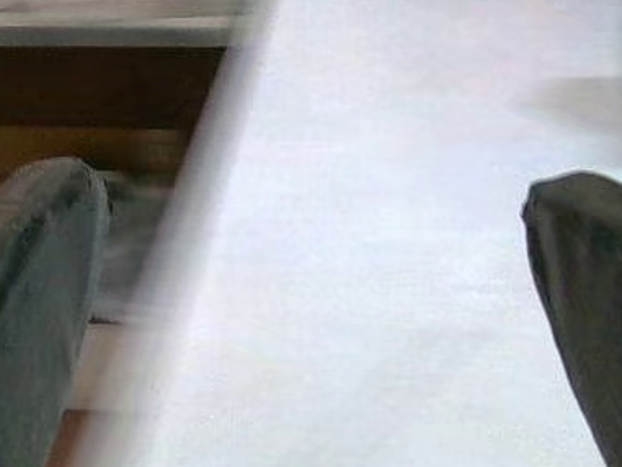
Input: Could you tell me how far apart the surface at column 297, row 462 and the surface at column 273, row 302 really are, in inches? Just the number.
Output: 2.3
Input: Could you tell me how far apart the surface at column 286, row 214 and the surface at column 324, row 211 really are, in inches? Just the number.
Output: 0.6
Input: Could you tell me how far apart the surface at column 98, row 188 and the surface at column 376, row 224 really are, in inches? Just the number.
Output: 6.2
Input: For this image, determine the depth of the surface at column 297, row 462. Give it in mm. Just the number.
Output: 164
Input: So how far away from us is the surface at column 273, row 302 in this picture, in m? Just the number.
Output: 0.210
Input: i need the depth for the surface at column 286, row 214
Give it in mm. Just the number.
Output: 250
